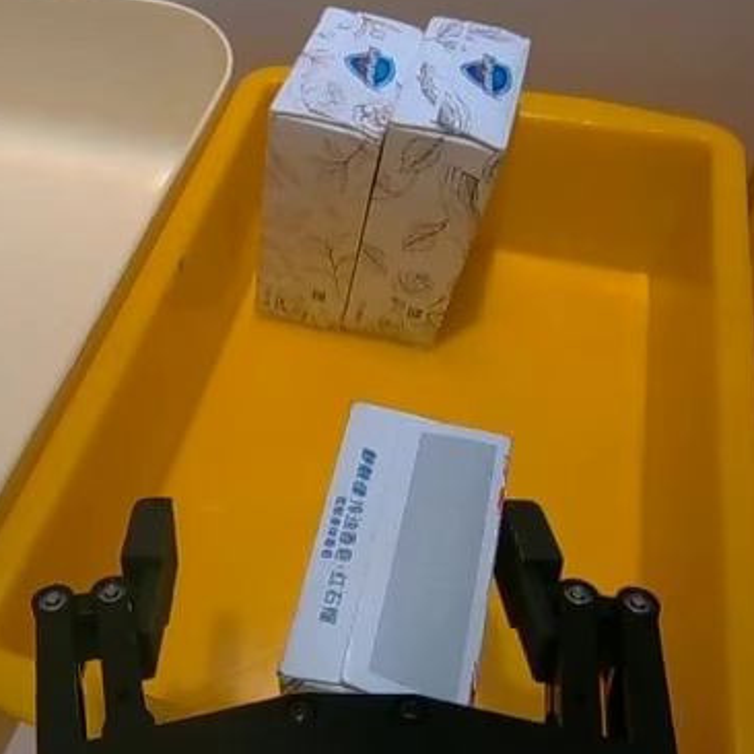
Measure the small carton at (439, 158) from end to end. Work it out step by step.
Physical size ≈ 11.3 cm
Opposite edges: (381, 335), (484, 24)
Size in the image = √((484 − 381)² + (335 − 24)²) = 328 px
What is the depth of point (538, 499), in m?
0.275
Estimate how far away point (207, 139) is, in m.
0.284
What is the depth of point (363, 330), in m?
0.312
